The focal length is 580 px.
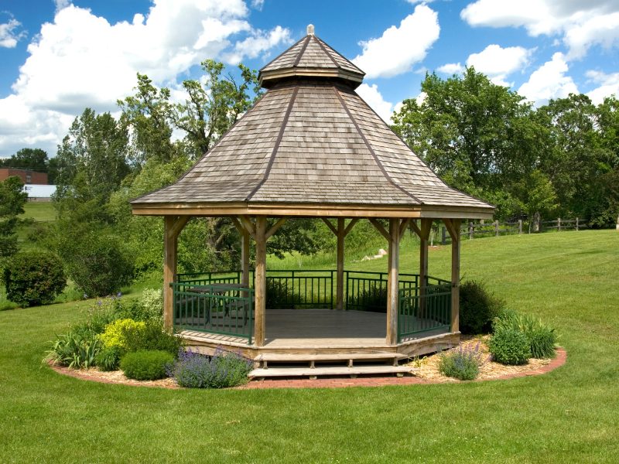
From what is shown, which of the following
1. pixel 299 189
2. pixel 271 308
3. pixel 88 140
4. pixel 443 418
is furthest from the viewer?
pixel 88 140

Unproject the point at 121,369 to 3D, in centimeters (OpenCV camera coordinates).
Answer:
(-355, 259, 1095)

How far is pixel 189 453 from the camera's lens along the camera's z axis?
6875mm

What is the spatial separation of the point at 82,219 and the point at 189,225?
57.7 ft

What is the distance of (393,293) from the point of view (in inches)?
446

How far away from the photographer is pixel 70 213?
39.8m

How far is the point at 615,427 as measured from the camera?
7695mm

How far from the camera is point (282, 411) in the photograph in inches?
339

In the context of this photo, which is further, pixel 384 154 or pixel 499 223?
pixel 499 223

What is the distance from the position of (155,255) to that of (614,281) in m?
18.4

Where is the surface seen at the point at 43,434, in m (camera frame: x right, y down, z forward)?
(-3.42, 2.60, 7.48)

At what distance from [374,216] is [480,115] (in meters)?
35.3

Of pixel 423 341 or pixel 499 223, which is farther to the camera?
pixel 499 223

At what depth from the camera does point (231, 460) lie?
21.9 ft

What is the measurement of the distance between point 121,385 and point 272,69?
25.4ft

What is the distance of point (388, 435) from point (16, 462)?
14.6 ft

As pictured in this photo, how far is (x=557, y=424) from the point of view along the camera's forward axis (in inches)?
306

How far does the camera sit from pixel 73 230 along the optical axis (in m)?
34.3

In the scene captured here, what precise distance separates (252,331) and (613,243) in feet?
82.1

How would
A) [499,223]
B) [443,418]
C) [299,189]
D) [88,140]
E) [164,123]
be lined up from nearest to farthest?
[443,418]
[299,189]
[164,123]
[499,223]
[88,140]

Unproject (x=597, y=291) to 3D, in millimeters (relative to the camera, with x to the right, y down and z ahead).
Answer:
(9383, 1952, 18938)

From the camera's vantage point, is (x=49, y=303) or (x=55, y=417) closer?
(x=55, y=417)

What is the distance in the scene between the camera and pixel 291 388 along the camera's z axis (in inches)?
392
